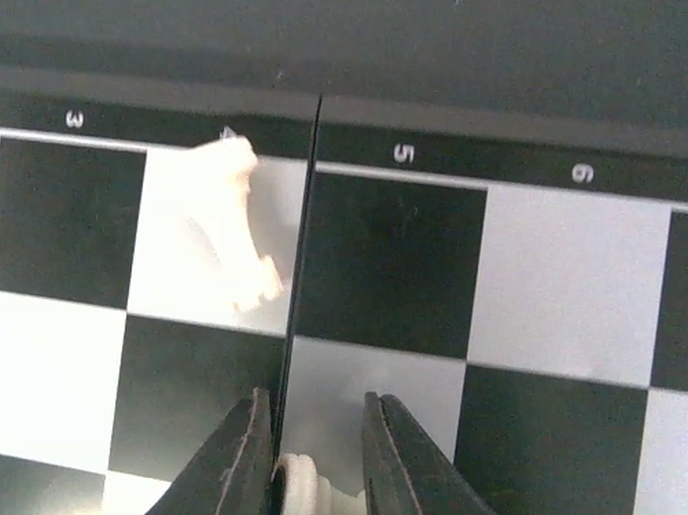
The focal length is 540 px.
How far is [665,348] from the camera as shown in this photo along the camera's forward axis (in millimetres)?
98

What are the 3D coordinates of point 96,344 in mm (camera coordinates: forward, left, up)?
(101, 48, -17)

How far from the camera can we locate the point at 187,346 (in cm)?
10.0

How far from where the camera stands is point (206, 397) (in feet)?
0.330

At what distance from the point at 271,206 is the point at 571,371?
6.1 centimetres

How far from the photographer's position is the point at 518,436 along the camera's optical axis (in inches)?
3.89

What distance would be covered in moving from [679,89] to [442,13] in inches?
1.96

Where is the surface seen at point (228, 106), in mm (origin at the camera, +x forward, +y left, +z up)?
(100, 22, 29)

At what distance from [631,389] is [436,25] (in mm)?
80

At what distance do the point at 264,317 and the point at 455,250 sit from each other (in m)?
0.037

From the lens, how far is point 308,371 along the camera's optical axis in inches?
3.93

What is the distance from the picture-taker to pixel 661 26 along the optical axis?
0.366 ft

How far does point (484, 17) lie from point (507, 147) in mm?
34

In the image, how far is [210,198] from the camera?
98 millimetres

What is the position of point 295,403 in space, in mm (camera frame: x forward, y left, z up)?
(100, 9, -27)

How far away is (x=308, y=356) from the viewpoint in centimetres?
10.0

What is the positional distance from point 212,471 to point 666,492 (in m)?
0.080

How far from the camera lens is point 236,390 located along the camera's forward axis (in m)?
0.100
